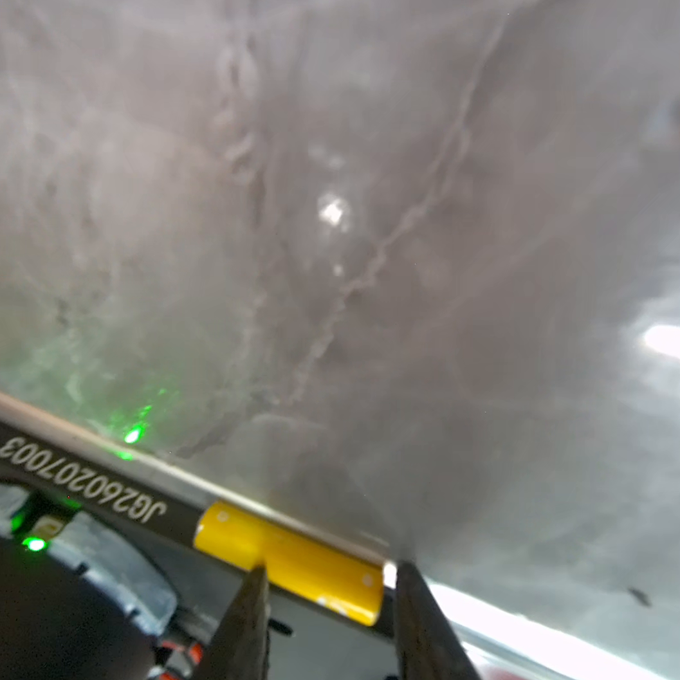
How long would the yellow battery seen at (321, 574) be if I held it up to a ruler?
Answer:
Around 4.4 centimetres
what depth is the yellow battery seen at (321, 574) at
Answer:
Around 9.4 centimetres
